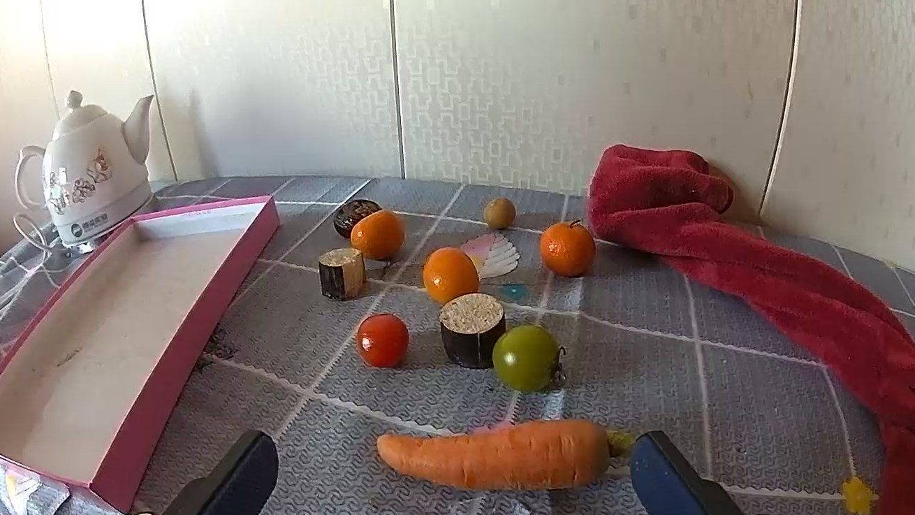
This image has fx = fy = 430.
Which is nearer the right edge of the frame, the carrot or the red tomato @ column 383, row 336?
the carrot
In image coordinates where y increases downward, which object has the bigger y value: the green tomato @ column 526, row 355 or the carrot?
the carrot
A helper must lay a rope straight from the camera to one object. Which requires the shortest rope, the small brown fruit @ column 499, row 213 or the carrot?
the carrot
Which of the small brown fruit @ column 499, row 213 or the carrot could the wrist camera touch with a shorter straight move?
the carrot
